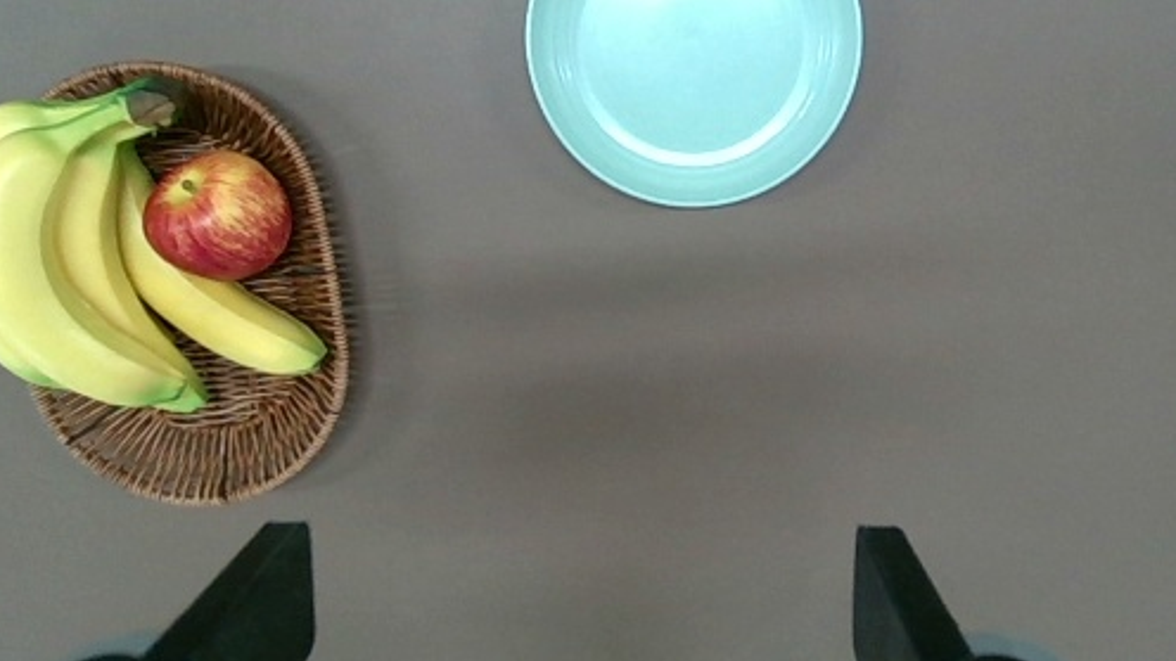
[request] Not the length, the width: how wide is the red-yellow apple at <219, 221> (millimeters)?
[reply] 75 mm or so.
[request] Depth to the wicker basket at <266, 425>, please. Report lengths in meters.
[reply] Roughly 0.597 m from the viewpoint.
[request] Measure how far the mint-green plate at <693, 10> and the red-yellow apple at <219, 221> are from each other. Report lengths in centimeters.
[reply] Looks like 30.3 cm.
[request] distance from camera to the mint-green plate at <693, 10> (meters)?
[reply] Around 0.559 m.
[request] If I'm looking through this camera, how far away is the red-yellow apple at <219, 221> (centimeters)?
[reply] Roughly 52.3 cm from the viewpoint.
